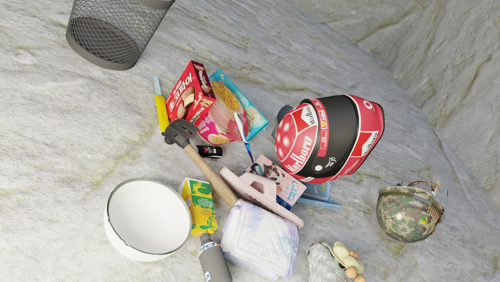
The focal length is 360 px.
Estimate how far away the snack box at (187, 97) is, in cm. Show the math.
Opposite edges: (203, 65), (169, 120)
Real size ≈ 16.2 cm
Size in the image = sqrt((203 - 169)^2 + (120 - 65)^2) = 65 px
Depth = focal length * real size / size in the image = 360 * 16.2 / 65 = 89.7 cm
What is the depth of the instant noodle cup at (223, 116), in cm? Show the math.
Opposite edges: (218, 81), (218, 145)
Real size ≈ 17.0 cm
Size in the image = 145 - 81 = 64 px
Depth = focal length * real size / size in the image = 360 * 17.0 / 64 = 95.6 cm
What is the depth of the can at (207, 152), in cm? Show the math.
Opposite edges: (197, 150), (223, 152)
Real size ≈ 6.5 cm
Size in the image = sqrt((223 - 197)^2 + (152 - 150)^2) = 26 px
Depth = focal length * real size / size in the image = 360 * 6.5 / 26 = 90.0 cm
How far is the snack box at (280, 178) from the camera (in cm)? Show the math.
Opposite edges: (249, 165), (297, 200)
Real size ≈ 15.6 cm
Size in the image = sqrt((297 - 249)^2 + (200 - 165)^2) = 59 px
Depth = focal length * real size / size in the image = 360 * 15.6 / 59 = 95.2 cm
